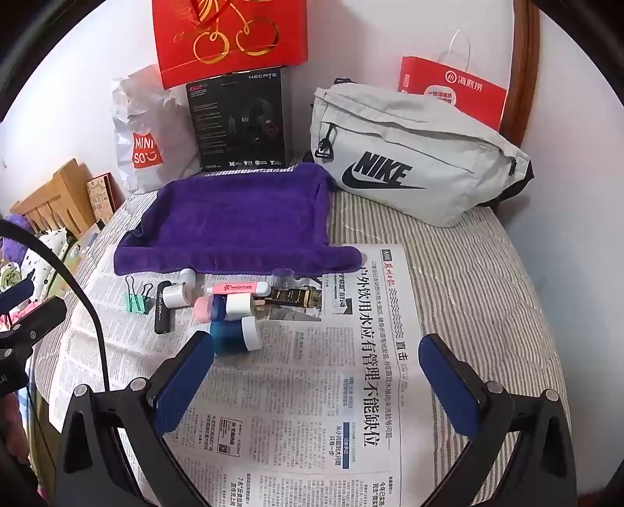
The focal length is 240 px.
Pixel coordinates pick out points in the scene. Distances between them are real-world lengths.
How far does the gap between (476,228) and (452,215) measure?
0.086 m

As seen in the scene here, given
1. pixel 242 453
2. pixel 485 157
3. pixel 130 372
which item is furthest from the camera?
pixel 485 157

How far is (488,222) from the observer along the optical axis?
1.311 feet

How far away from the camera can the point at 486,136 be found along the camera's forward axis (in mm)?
252

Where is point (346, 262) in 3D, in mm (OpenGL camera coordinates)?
(36, 4, -298)

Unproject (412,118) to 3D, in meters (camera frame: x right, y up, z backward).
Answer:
(0.155, 0.240, -0.316)

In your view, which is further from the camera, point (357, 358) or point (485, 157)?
point (485, 157)

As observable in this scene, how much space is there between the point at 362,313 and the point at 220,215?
28.8 cm

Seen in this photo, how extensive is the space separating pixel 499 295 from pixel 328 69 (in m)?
0.551

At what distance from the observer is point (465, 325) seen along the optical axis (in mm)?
256

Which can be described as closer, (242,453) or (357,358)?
(242,453)

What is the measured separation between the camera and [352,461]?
0.541 feet

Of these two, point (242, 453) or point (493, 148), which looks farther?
point (493, 148)

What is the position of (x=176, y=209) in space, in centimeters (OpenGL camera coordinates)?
(-28.2, 11.1, -41.0)

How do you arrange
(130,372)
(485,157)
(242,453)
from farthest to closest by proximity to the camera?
(485,157)
(130,372)
(242,453)

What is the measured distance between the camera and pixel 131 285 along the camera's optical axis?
29.6 cm

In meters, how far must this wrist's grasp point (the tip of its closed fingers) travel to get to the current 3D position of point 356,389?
0.125

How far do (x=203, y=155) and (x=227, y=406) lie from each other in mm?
524

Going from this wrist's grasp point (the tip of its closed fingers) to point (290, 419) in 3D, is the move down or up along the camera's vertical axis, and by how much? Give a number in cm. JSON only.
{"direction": "down", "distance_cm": 10.9}

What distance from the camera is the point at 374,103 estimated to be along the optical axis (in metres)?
0.332

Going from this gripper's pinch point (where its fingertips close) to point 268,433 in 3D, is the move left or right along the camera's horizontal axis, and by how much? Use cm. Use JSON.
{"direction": "left", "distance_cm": 4.7}

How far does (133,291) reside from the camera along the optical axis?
261mm

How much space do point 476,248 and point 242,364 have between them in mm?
396

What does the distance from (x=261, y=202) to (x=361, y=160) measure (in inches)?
7.44

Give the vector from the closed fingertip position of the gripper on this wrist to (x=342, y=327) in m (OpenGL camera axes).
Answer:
(0.027, -0.032, -0.132)

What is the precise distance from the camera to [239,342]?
221 mm

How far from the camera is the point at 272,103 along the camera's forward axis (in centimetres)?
39.0
